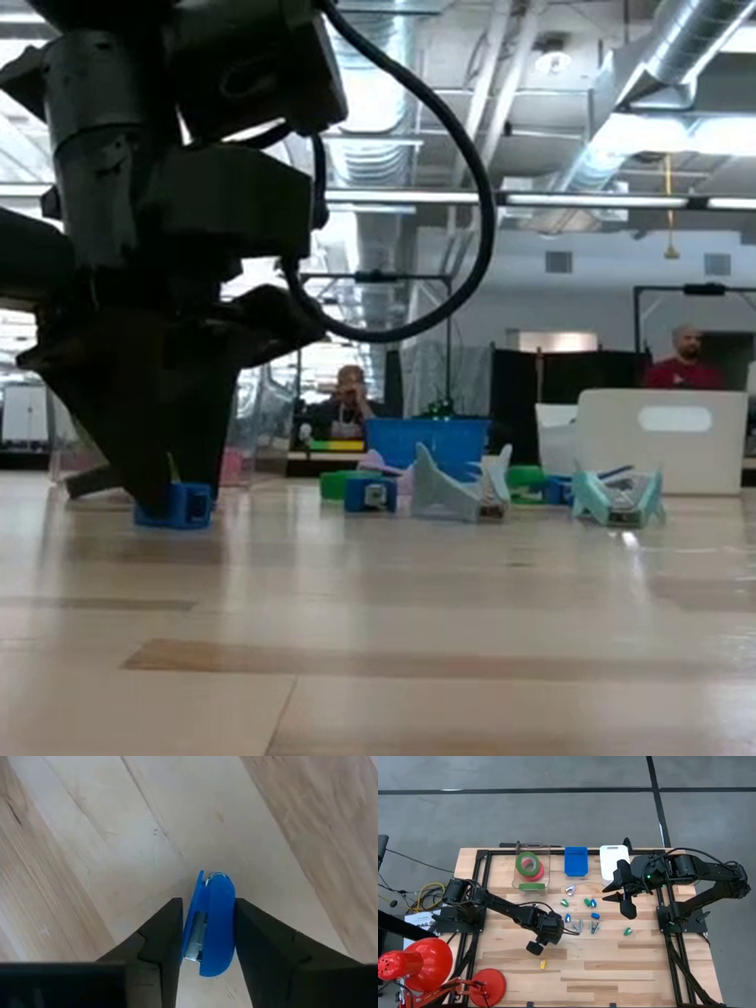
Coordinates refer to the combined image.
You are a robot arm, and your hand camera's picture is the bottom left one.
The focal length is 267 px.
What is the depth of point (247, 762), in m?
0.11
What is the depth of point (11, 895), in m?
0.12
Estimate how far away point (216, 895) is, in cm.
9.8
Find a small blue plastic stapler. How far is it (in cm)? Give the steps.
Position in the image: (208, 921)
Edge pixels: (205, 976), (216, 872)
Apparent span = sqrt((216 - 205)^2 + (976 - 872)^2) = 105 px
Real span: about 3.9 cm
Distance from the camera = focal length * real span / apparent span = 267 * 3.9 / 105 = 9.9 cm
